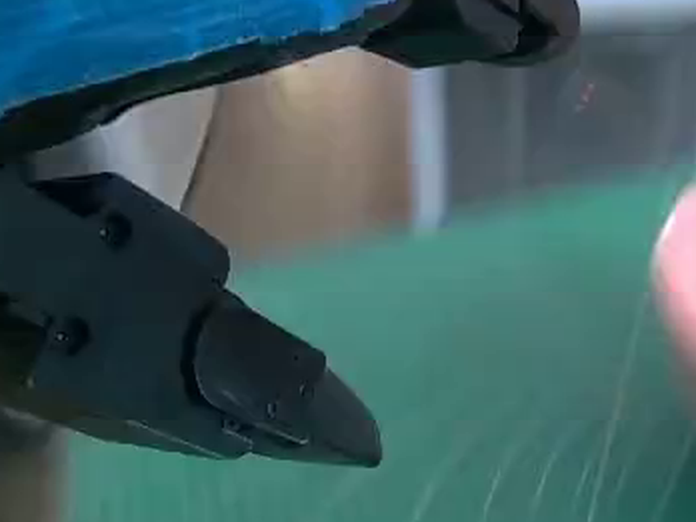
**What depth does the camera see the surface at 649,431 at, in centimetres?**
35.9 cm

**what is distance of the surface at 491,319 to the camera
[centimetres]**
43.2 cm

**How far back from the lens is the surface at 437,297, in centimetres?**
45.1 cm

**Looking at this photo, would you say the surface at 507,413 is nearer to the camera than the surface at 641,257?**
Yes

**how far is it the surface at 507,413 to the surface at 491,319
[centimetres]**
6.9 cm

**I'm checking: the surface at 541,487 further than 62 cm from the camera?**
No

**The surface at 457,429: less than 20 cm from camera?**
No

